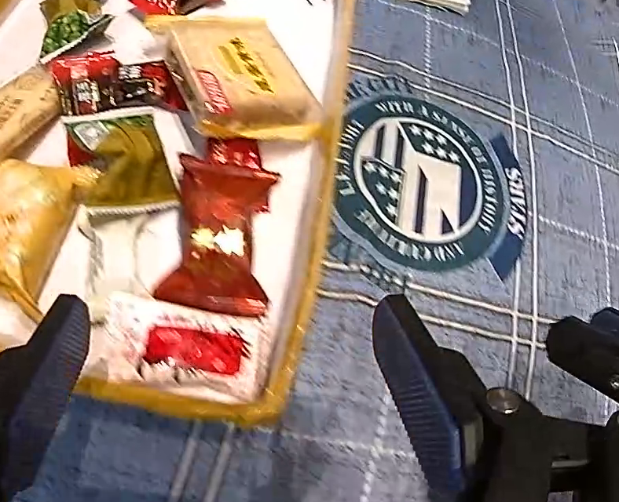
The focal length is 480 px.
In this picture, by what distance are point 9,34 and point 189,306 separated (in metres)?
0.217

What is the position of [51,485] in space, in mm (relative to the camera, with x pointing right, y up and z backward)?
(-105, -107, -171)

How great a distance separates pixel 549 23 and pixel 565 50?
3.5 cm

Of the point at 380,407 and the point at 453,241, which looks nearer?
the point at 380,407

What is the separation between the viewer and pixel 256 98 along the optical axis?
22.9 centimetres

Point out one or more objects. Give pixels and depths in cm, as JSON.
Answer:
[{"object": "tray", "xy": [316, 212], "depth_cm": 22.1}]

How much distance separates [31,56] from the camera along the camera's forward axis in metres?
0.242

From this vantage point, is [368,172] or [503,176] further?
[503,176]

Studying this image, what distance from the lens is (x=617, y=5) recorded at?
1.472 ft

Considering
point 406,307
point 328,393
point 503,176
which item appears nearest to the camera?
point 406,307

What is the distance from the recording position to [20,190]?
18.5 cm

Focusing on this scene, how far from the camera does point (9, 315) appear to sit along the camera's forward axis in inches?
7.46

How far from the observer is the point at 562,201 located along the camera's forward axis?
30.1 centimetres

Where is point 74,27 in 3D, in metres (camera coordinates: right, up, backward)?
(-0.136, 0.129, -0.236)

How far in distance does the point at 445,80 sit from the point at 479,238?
120 millimetres

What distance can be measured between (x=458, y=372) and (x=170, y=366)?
0.427ft

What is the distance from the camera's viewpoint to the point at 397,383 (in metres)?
0.106

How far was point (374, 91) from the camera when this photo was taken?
0.296m
